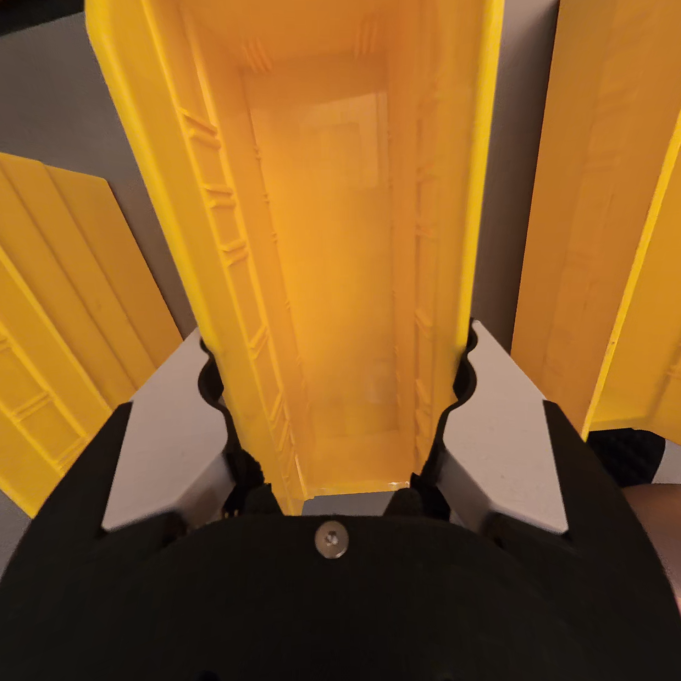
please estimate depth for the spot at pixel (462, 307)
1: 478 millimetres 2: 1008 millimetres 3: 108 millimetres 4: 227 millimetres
3

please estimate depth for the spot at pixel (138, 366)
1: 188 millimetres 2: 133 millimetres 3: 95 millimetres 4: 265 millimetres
1

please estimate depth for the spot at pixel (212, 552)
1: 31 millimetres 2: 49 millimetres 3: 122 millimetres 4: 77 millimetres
2

